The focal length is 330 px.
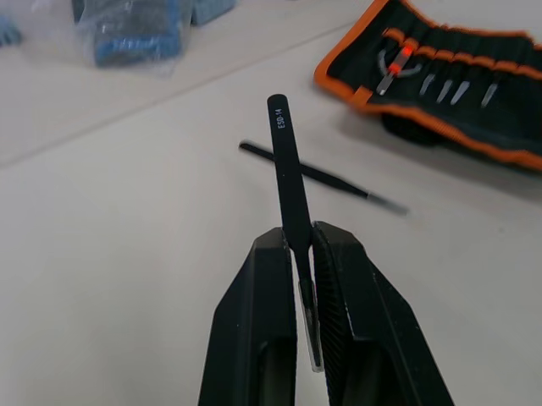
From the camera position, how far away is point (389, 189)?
0.663 feet

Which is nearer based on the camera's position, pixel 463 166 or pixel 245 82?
pixel 463 166

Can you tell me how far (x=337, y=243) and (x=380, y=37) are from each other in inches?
10.79

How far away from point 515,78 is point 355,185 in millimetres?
158

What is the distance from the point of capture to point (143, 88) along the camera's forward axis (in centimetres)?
30.0

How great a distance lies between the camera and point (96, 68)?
0.329m

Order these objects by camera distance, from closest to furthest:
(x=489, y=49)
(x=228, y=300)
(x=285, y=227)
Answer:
(x=228, y=300) → (x=285, y=227) → (x=489, y=49)

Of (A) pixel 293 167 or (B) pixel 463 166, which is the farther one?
(B) pixel 463 166

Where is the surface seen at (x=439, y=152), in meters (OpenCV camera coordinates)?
(0.109, -0.033, 0.216)

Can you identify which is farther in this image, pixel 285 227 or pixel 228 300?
pixel 285 227

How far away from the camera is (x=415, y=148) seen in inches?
8.69

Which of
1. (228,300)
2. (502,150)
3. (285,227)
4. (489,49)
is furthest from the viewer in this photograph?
(489,49)

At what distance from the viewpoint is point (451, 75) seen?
254 mm

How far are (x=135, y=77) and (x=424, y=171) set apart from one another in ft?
0.879

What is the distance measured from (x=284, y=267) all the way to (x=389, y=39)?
0.916 feet

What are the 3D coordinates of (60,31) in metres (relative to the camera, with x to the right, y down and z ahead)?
(-0.209, -0.170, 0.327)

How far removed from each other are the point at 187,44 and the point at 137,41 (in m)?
0.058

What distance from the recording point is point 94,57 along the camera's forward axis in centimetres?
31.6

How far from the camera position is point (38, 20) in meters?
0.330

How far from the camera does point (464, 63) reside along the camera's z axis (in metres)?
0.261

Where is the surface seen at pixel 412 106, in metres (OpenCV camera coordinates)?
(0.089, -0.060, 0.208)

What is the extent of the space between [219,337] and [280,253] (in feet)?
0.073

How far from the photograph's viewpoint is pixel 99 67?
1.070ft
